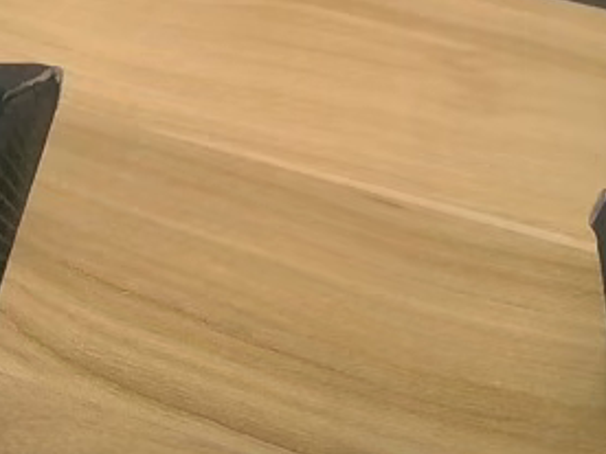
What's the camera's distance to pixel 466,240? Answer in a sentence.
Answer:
The camera sees pixel 466,240 at a depth of 234 mm.
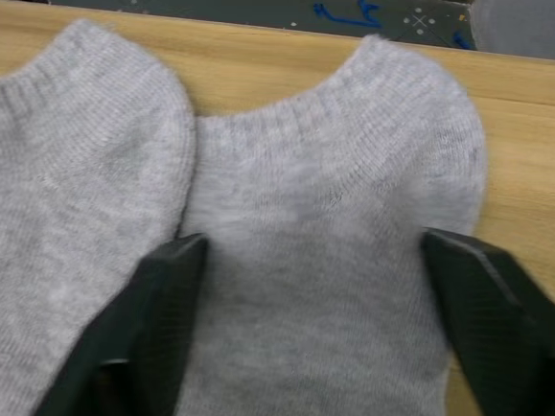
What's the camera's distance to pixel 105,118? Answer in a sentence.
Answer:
The camera sees pixel 105,118 at a depth of 111 mm.
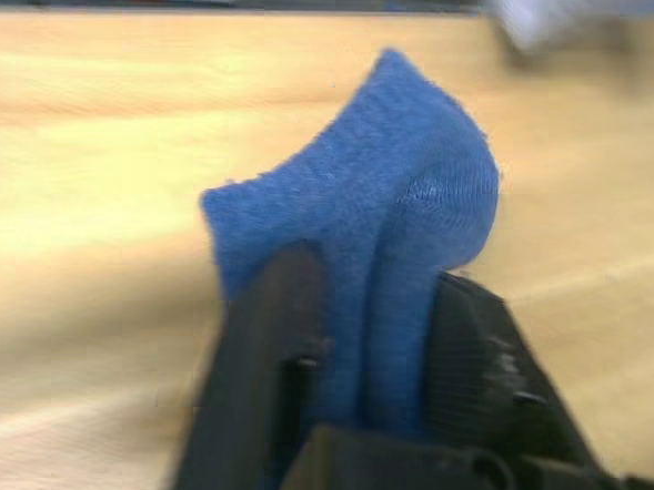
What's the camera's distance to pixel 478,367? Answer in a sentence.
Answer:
The camera sees pixel 478,367 at a depth of 70 mm.
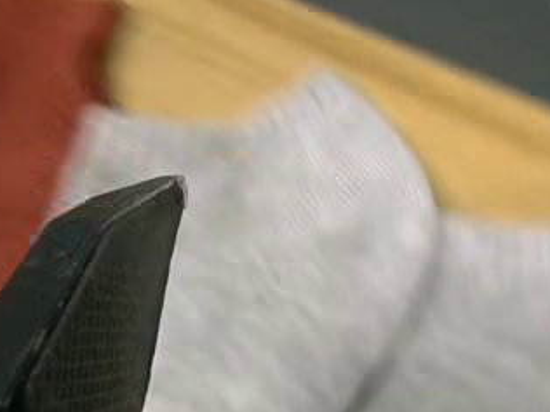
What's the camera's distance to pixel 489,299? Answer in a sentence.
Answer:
The camera sees pixel 489,299 at a depth of 173 mm.
